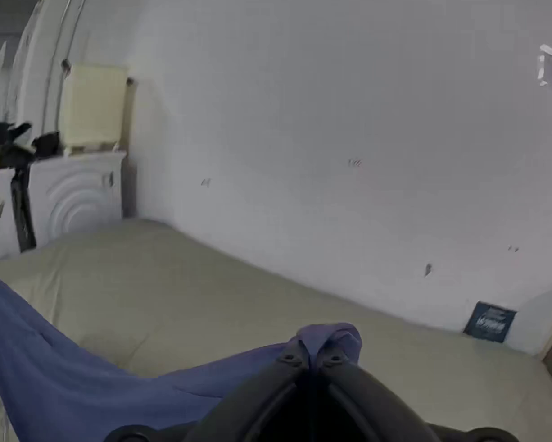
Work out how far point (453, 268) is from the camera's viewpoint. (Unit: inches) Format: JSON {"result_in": 27.2}
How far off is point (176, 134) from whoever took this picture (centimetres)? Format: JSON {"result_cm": 118.7}
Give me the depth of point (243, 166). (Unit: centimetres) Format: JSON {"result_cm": 101.7}
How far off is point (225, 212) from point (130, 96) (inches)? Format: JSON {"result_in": 40.8}
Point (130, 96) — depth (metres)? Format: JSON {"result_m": 1.332}
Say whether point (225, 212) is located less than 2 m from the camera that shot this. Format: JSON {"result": true}
